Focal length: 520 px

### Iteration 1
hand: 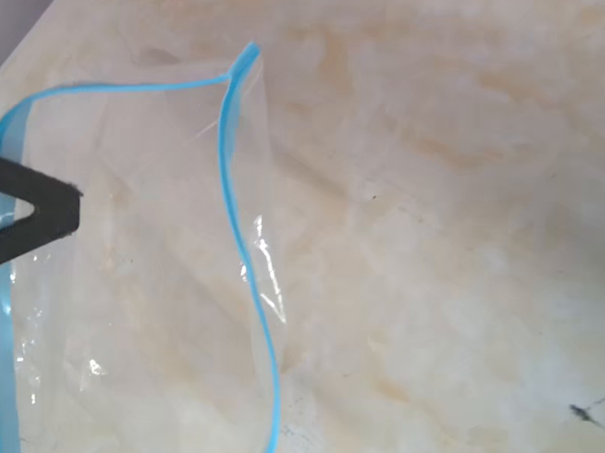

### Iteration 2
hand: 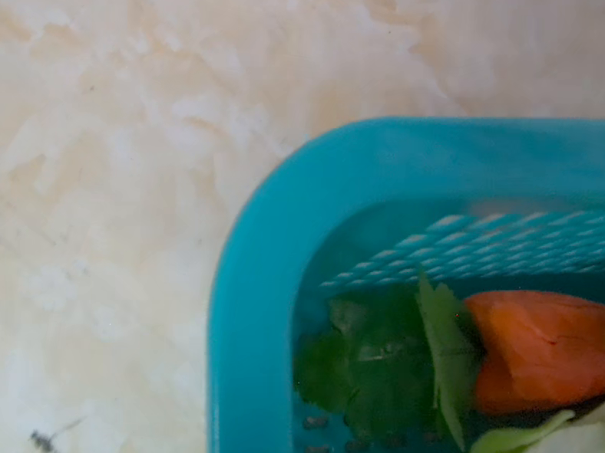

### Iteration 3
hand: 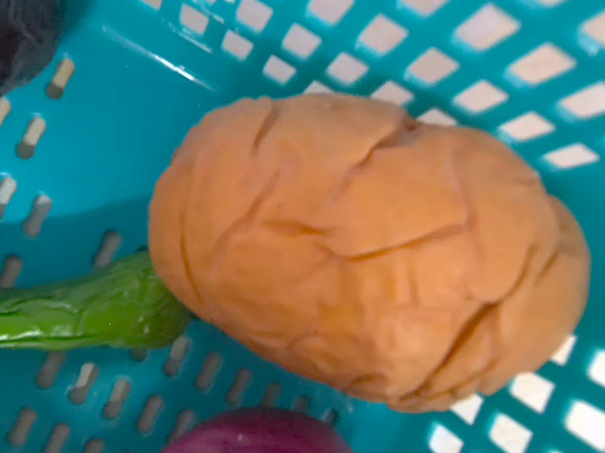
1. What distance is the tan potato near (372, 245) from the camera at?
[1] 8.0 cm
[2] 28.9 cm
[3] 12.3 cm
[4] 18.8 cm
[1]
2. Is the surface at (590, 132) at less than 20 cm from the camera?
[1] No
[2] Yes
[2]
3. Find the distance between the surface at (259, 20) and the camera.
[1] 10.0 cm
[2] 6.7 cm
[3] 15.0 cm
[1]
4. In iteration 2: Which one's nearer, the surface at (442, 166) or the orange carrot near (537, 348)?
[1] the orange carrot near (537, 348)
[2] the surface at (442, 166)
[2]
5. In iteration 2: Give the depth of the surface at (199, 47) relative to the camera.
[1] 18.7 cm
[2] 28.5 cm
[1]
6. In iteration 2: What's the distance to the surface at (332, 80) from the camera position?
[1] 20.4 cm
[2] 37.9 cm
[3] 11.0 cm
[1]
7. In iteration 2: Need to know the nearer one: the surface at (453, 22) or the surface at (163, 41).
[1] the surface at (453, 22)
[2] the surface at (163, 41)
[2]
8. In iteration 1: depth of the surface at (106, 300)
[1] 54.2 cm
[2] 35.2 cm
[2]
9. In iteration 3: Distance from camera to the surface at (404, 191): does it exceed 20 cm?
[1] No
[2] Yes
[1]
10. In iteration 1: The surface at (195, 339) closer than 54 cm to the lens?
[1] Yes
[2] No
[1]
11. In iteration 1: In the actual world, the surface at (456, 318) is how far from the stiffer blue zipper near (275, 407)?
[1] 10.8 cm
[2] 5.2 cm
[1]
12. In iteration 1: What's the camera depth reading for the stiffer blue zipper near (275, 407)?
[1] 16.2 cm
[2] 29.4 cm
[2]
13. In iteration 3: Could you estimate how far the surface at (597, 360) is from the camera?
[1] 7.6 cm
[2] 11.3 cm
[2]
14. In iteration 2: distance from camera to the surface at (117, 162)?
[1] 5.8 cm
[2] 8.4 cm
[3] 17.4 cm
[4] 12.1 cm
[3]
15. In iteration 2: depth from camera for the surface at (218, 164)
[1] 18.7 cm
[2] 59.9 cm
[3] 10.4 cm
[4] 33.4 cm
[1]
